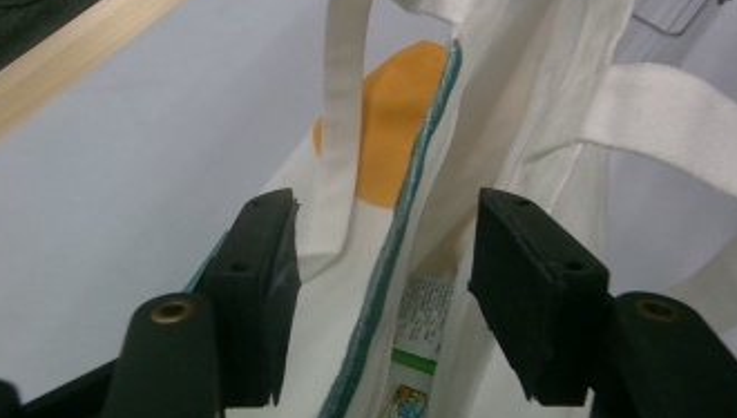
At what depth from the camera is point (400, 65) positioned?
0.316 meters

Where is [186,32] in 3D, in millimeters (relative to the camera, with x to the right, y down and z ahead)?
(-142, -137, 365)

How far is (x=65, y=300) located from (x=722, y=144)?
1.076 ft

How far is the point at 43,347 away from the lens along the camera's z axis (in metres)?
0.279

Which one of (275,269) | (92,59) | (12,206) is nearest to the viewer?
(275,269)

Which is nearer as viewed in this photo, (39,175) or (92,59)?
(39,175)

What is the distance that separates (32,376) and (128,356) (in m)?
0.283

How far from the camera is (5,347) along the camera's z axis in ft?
0.912

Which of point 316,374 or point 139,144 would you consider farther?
point 139,144

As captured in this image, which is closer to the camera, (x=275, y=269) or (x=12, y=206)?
(x=275, y=269)

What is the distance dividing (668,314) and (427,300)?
0.201m

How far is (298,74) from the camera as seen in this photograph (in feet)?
1.166

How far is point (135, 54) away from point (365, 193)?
21.3cm

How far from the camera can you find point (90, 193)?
1.035ft

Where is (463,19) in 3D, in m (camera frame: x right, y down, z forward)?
(0.031, -0.062, 0.158)

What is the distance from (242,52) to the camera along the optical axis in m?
0.361

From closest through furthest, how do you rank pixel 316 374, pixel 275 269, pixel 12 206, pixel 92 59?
1. pixel 275 269
2. pixel 316 374
3. pixel 12 206
4. pixel 92 59

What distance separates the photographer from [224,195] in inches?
12.59

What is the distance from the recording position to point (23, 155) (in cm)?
32.2

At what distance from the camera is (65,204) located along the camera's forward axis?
0.312 m

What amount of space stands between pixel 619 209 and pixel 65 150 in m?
0.382

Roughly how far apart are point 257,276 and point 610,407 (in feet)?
0.172

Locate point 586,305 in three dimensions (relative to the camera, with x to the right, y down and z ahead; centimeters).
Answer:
(3.1, 1.4, 7.2)
